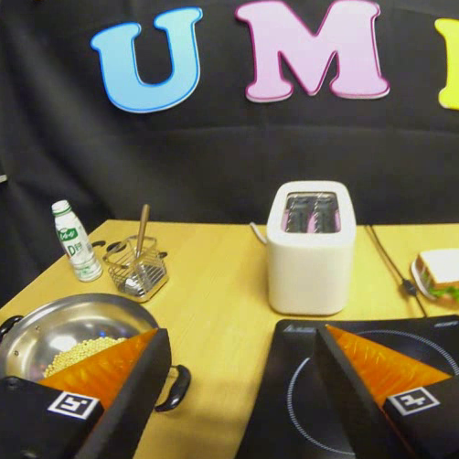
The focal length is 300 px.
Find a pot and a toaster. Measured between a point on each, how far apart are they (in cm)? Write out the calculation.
Pot: pixel (76, 333), depth ~ 37.4 cm
Toaster: pixel (309, 246), depth ~ 37.6 cm
Gap across the image ~ 39.0 cm
Depth gap = 37.6 - 37.4 = 0.2 cm
Distance = sqrt(gap across the image**2 + depth gap**2) = sqrt(39.0**2 + 0.2**2) = 39.0 cm
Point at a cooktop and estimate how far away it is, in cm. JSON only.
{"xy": [313, 394], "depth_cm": 25.6}
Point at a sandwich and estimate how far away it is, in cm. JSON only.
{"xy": [450, 272], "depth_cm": 39.2}
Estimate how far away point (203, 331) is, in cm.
43.6
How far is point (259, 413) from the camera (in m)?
0.241
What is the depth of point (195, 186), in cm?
84.7
